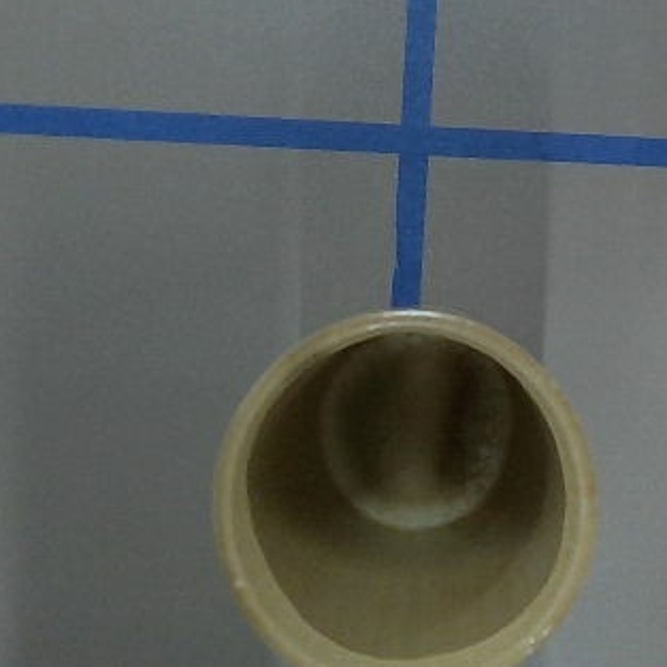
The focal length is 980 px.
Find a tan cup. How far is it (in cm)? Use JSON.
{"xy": [405, 486], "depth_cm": 32.8}
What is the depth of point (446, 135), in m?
0.338
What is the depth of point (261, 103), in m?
0.336
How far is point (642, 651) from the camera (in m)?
0.339
